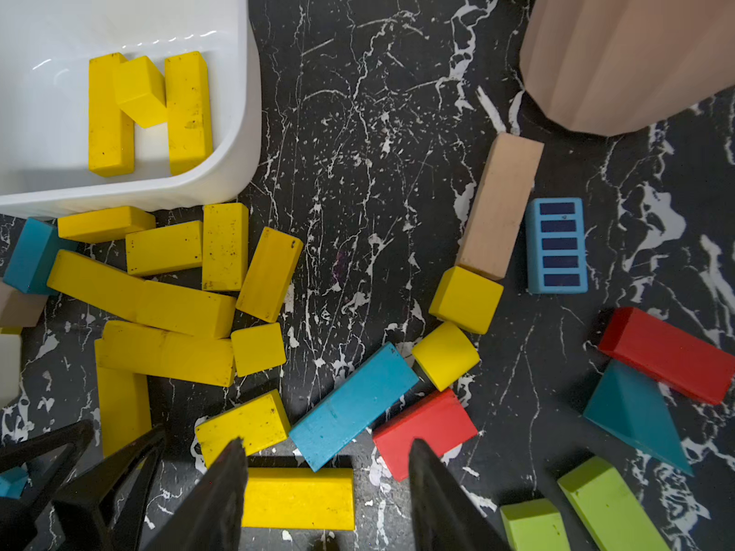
### Need depth of pixel (393, 230) from the camera.
A) 23.2 centimetres
B) 37.9 centimetres
A) 23.2 centimetres

### the depth at pixel (417, 226)?
A) 14.2 centimetres
B) 23.2 centimetres
C) 5.4 centimetres
D) 8.7 centimetres
B) 23.2 centimetres

### Identify whichever of pixel (551, 206) and pixel (686, 76) lies farther from the camera.
A) pixel (551, 206)
B) pixel (686, 76)
A) pixel (551, 206)

### State how much farther from the camera pixel (252, 250) is than pixel (656, 59).
A) 6.5 centimetres
B) 10.3 centimetres
C) 4.1 centimetres
D) 2.6 centimetres
A) 6.5 centimetres

### What depth does the camera see pixel (353, 434) at?
A) 20.1 centimetres
B) 29.9 centimetres
A) 20.1 centimetres

